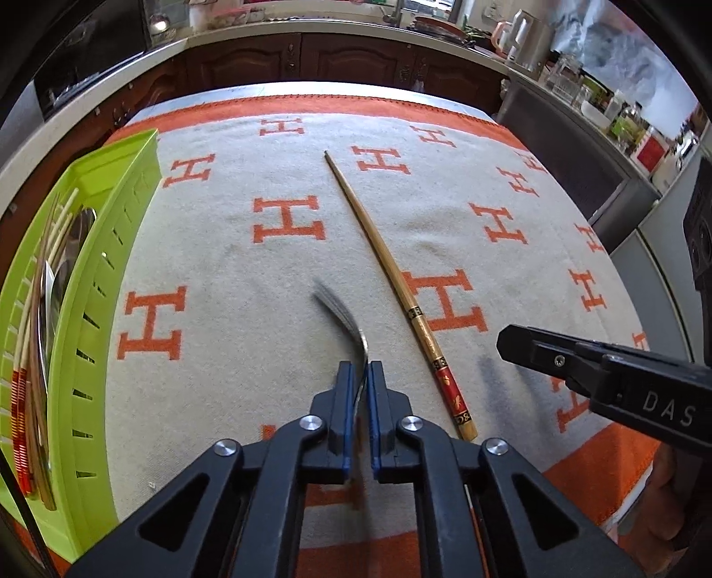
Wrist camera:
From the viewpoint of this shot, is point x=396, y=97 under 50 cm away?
yes

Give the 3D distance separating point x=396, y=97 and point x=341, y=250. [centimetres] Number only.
35.9

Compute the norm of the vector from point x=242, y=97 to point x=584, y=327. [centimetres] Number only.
50.3

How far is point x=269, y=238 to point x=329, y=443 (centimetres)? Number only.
13.2

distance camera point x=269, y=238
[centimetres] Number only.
16.6

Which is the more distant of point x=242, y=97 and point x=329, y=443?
point x=242, y=97

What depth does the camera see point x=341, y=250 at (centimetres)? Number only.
16.9

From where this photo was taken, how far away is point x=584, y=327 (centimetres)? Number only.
17.1

